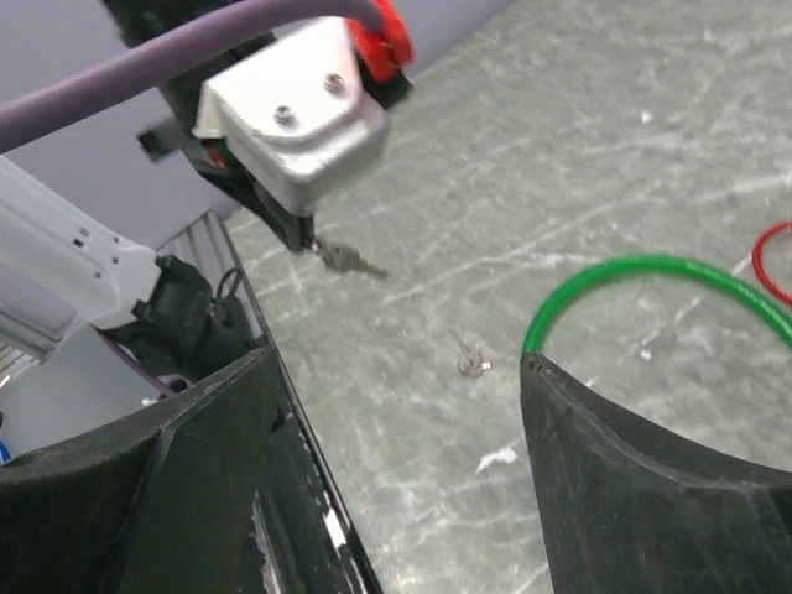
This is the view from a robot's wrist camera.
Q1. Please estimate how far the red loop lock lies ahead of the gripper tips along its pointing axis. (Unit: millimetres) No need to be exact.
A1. 86 mm

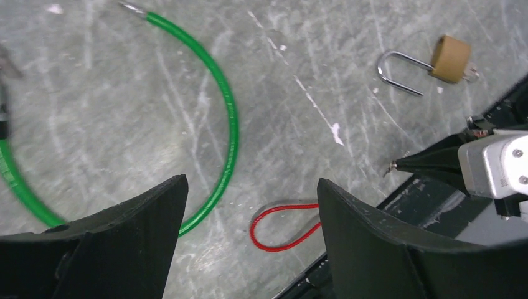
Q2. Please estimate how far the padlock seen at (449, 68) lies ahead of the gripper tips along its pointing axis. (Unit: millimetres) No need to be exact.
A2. 253 mm

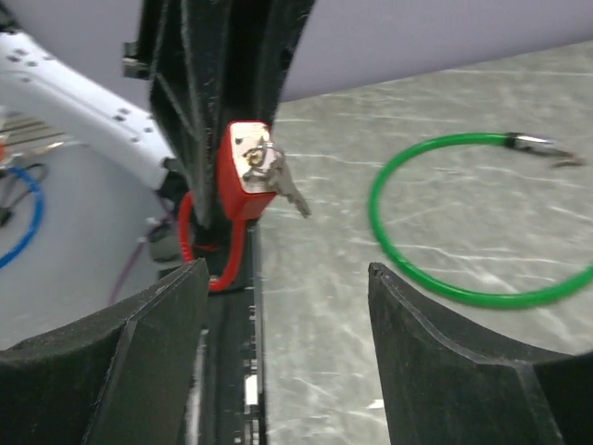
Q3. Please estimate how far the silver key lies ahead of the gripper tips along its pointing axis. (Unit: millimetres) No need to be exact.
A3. 29 mm

